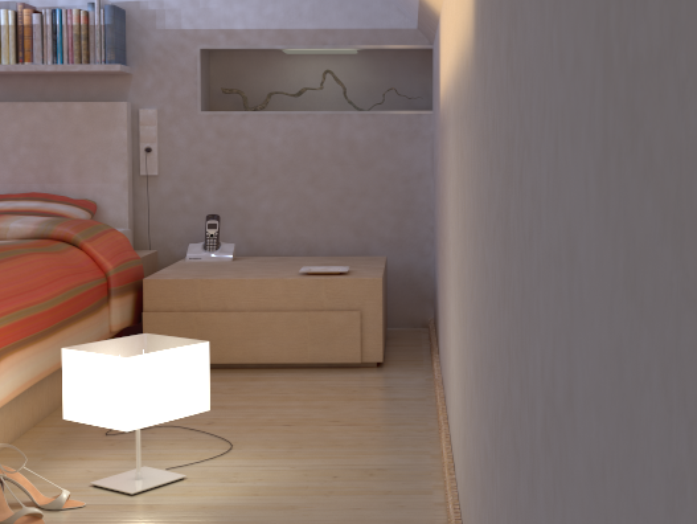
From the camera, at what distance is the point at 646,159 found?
497 mm

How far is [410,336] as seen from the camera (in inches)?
194

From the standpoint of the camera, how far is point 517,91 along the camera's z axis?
3.58 feet

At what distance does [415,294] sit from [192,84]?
1338 millimetres

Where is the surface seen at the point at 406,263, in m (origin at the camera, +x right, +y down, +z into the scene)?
(0.26, 0.01, 5.15)

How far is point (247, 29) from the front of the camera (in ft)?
16.7

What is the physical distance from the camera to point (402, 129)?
509 cm

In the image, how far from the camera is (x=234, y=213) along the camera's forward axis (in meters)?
5.17

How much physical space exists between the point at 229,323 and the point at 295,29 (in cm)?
149

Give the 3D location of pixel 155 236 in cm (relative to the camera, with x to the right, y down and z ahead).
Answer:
(-84, -12, 520)

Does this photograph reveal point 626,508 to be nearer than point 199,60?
Yes

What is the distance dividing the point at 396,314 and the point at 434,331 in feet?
1.40

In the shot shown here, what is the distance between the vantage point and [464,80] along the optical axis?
84.5 inches

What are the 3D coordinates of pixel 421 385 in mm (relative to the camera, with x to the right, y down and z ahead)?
(245, 413, 3936)

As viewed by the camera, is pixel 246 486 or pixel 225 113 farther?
pixel 225 113

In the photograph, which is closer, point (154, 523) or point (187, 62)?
point (154, 523)

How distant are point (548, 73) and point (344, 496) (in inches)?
78.4

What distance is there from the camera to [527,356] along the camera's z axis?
1024 millimetres

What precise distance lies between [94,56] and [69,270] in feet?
4.85

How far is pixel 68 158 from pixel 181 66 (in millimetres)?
622

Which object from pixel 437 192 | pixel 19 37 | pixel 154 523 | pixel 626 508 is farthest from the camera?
pixel 19 37

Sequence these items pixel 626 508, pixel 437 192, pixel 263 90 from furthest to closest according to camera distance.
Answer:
pixel 263 90, pixel 437 192, pixel 626 508

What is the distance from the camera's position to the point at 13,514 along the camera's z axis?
261 cm
